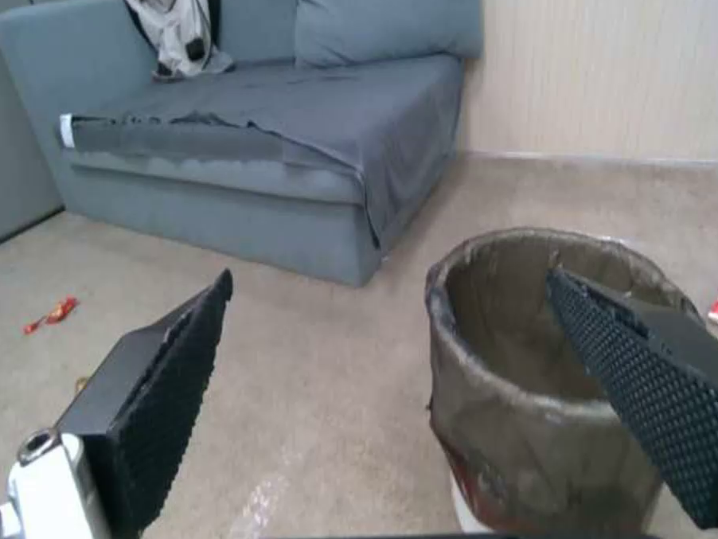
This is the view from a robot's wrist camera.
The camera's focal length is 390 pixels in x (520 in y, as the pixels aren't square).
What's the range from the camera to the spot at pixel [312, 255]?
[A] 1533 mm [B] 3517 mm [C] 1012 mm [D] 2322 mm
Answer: C
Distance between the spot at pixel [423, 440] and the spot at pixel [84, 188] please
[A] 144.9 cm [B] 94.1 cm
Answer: A
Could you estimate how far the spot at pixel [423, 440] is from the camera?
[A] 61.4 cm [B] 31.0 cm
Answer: A
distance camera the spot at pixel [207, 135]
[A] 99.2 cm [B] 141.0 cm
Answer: A
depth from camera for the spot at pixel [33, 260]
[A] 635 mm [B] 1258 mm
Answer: B
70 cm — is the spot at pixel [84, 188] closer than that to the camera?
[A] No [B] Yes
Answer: A
